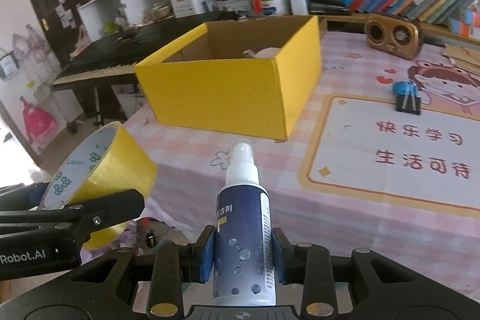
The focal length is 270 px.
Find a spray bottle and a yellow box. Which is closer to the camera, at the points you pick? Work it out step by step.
Spray bottle: at (244, 279), depth: about 10.4 cm
Yellow box: at (199, 82), depth: about 33.7 cm
Comparison: 10.4 < 33.7
Answer: spray bottle
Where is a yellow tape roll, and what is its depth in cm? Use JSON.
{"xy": [108, 163], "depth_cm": 14.3}
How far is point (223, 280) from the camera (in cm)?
10.6
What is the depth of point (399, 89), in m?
0.346
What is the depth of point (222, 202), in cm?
13.8
